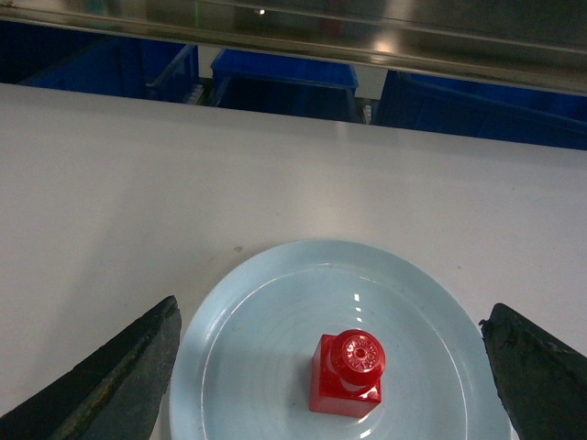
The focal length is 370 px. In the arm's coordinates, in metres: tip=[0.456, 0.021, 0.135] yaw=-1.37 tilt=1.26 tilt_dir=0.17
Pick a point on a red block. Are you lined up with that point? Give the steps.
Red block: at (351, 376)
Spot straight below the gripper: (291, 424)
Gap right in the picture ≈ 0.022 m
Gap up in the picture ≈ 0.009 m
Picture right, in the arm's axes = (cos(yaw), sin(yaw)) = (cos(-1.37), sin(-1.37)) = (0.199, -0.980)
Picture up, in the arm's axes = (-sin(yaw), cos(yaw)) = (0.980, 0.199)
Move = gap right * picture right + gap up * picture up = 0.022 * (0.199, -0.980) + 0.009 * (0.980, 0.199) = (0.013, -0.020) m
Goal = tip + move = (0.456, 0.021) + (0.013, -0.020) = (0.469, 0.001) m
Length of the move = sqrt(0.013^2 + (-0.020)^2) = 0.024 m
Lined up (within 0.02 m)? 0.024 >= 0.02, so no
